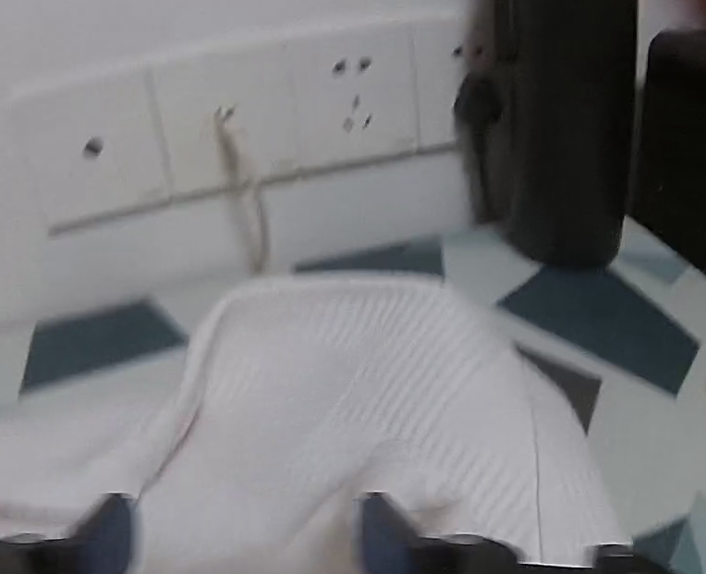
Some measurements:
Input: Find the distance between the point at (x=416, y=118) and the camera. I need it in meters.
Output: Approximately 0.478 meters.
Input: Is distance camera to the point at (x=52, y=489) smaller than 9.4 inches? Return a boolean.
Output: false
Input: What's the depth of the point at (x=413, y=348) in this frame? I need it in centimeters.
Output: Depth: 31.7 centimeters.
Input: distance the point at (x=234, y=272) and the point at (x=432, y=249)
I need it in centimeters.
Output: 14.1 centimeters
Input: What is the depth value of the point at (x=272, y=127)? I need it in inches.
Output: Roughly 17.6 inches from the viewpoint.
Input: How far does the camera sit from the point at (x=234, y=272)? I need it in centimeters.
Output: About 48.7 centimeters from the camera.
